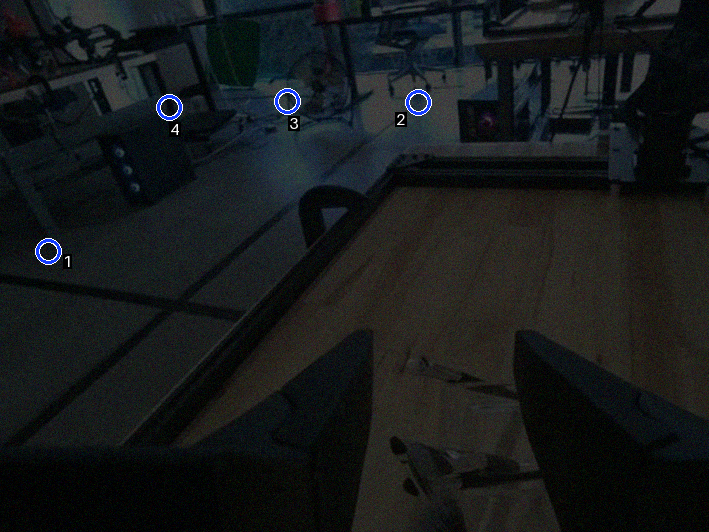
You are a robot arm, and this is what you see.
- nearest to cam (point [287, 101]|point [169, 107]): point [169, 107]
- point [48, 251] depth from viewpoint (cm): 287
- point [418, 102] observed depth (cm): 412
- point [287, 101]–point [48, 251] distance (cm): 223
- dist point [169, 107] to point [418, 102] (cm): 198
